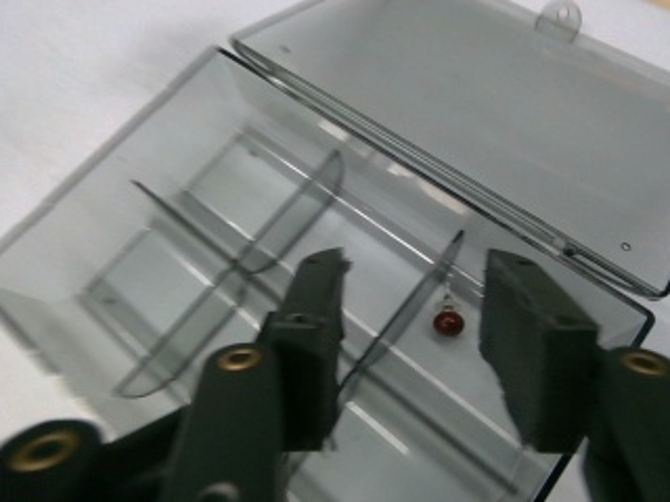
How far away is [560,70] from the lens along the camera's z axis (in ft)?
0.66

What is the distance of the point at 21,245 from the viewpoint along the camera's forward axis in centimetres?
16.9

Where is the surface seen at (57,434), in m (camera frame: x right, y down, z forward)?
(-0.035, 0.023, 0.059)

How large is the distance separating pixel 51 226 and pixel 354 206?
114 millimetres

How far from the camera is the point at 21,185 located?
0.768ft

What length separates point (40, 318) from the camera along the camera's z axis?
0.575ft

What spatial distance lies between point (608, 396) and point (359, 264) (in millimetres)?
128

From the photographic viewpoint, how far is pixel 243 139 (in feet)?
0.71

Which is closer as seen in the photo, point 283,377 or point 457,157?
point 283,377

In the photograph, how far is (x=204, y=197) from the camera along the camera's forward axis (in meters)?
0.21

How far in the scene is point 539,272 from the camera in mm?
87

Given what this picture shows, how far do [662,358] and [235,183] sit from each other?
7.05 inches

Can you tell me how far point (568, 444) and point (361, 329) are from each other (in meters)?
0.10

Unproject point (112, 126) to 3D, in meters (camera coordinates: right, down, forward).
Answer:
(-0.112, -0.063, 0.237)

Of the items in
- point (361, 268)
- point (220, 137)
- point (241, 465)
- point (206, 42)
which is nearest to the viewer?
point (241, 465)

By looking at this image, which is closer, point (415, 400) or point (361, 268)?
point (415, 400)

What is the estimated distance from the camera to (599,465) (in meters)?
0.06

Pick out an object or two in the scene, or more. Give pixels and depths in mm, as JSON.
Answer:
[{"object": "divider", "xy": [400, 314], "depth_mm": 159}]
